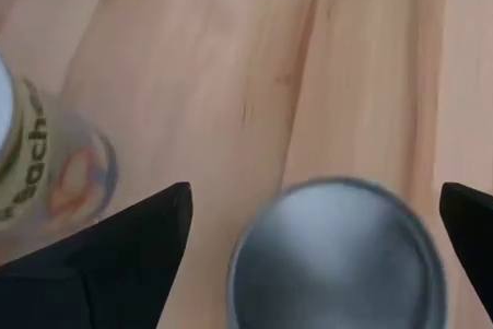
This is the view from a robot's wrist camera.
The lateral correction needed for the can @ (30, 174) is to the left.
